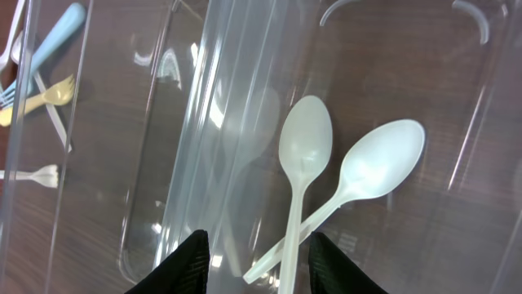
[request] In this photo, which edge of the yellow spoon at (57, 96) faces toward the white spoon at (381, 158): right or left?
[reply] Right.
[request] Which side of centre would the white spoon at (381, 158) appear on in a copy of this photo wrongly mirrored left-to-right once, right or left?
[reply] Left.
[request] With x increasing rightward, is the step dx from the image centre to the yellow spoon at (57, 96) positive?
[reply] No.
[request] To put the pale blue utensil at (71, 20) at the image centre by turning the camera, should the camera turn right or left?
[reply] Left.
